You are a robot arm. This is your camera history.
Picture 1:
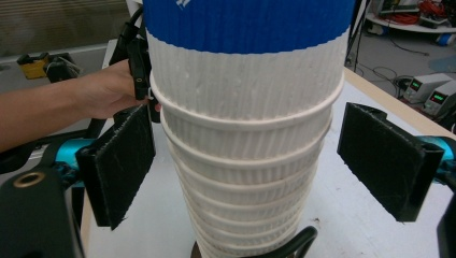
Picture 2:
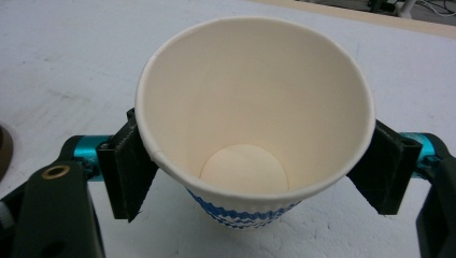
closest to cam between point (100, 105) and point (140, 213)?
Point (140, 213).
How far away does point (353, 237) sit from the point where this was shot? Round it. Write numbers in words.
Five inches.
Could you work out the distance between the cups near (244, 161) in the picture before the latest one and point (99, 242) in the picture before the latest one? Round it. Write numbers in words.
Eleven inches.
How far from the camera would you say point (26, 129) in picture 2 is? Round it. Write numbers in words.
Seven inches.
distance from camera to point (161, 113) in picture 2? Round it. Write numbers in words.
Three inches.
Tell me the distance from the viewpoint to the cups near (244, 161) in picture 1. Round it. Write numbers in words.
Three inches.
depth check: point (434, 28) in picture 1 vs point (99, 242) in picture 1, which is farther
Point (434, 28) in picture 1.
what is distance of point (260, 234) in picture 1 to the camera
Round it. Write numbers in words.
Five inches.
